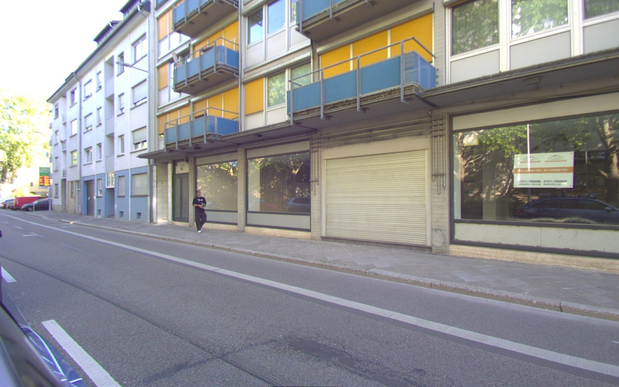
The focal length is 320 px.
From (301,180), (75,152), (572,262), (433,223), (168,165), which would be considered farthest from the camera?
(75,152)

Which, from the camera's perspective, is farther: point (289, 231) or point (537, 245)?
point (289, 231)

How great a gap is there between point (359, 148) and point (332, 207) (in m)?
2.01

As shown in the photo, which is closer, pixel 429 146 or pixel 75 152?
pixel 429 146

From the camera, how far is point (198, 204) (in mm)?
13496

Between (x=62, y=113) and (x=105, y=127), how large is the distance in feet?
47.5

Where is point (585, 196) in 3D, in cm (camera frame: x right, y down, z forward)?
(1455, 19, 1667)

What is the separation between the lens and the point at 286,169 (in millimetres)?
20634

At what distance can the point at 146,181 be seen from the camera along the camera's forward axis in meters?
19.4

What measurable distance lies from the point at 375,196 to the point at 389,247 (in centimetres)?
141

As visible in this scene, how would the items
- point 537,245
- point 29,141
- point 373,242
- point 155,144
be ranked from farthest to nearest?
point 29,141
point 155,144
point 373,242
point 537,245

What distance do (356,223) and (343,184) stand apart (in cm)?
125

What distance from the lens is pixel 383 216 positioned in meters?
9.00

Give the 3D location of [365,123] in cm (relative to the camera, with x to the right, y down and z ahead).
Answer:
(175, -194, 934)

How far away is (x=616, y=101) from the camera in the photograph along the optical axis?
5899mm

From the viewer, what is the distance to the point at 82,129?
2887 cm

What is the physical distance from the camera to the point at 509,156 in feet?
42.5

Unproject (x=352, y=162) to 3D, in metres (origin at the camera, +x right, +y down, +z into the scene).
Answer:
(1.44, -0.88, 9.70)

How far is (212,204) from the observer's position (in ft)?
54.3

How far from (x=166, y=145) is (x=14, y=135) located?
276ft

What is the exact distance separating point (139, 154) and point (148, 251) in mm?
12084

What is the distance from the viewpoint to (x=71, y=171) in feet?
103

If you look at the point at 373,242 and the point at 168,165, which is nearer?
the point at 373,242
